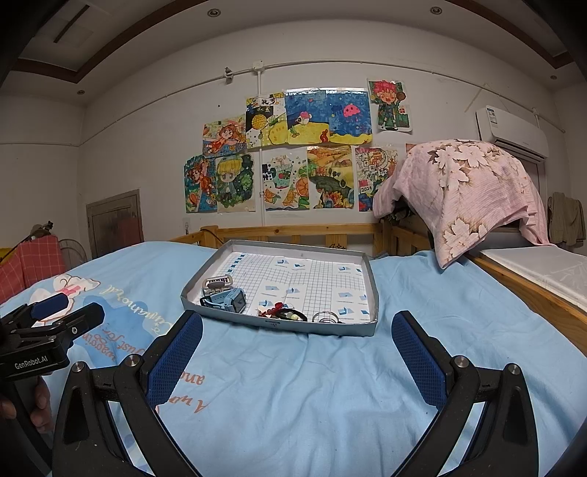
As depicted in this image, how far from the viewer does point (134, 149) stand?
1352mm

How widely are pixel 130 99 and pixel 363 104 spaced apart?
192.3 cm

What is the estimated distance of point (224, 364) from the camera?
264 millimetres

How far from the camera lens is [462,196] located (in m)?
0.432

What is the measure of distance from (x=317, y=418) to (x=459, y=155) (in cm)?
68.5

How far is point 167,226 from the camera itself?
144.0 cm

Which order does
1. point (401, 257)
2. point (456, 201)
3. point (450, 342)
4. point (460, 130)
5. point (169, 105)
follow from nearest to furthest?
1. point (450, 342)
2. point (456, 201)
3. point (401, 257)
4. point (460, 130)
5. point (169, 105)

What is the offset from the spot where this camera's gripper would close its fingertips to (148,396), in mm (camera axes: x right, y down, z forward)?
(-51, 14, -78)

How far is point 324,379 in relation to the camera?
232mm

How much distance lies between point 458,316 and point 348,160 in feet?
3.661

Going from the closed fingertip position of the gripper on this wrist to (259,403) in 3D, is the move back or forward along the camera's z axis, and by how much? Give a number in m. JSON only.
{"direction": "forward", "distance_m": 0.071}

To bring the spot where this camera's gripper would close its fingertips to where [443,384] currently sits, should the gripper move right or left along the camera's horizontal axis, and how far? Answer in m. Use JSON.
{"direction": "right", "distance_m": 0.049}

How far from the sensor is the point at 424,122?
107.5 centimetres

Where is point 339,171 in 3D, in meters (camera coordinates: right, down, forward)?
(0.254, -0.435, 1.219)

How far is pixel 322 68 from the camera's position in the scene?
1.084m

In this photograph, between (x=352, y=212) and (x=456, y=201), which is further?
(x=352, y=212)

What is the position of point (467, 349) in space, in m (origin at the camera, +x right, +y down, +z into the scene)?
(0.204, 0.120, 0.189)

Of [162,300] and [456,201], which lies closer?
[162,300]

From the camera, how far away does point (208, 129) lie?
4.120 ft

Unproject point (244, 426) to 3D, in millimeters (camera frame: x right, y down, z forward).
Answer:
(-50, 177, 168)

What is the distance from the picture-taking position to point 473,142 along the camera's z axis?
0.497 metres

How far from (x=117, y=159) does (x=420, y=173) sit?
2.153m

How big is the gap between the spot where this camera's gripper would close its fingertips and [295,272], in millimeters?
376

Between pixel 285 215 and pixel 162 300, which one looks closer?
pixel 162 300

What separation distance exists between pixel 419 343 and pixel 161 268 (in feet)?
1.700

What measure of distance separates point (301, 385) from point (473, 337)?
22.3 cm

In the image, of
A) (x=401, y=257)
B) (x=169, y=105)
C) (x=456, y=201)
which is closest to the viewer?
(x=456, y=201)
